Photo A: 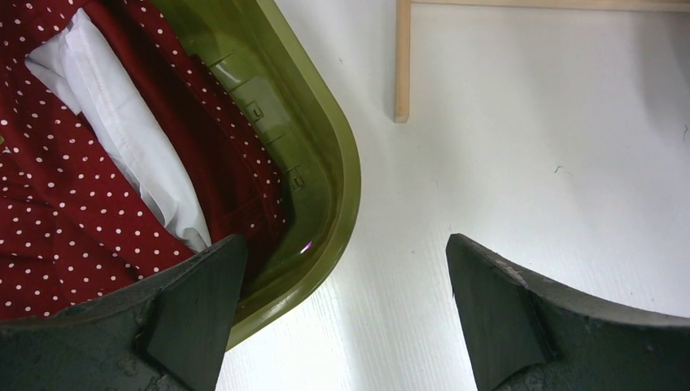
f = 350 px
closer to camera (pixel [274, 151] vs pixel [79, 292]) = pixel [79, 292]
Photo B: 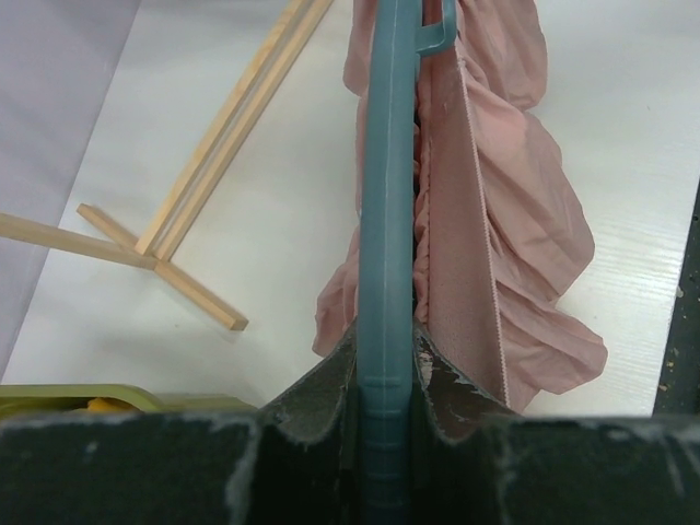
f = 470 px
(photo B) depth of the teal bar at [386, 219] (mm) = 101
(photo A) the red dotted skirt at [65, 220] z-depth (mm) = 226
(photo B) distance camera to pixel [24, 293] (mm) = 626
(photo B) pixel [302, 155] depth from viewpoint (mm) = 530
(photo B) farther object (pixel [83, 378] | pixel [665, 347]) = pixel [83, 378]
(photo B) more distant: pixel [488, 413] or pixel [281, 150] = pixel [281, 150]
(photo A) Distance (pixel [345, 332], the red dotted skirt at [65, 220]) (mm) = 235
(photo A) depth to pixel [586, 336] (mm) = 62
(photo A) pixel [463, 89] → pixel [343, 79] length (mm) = 120
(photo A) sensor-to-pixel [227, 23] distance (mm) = 311
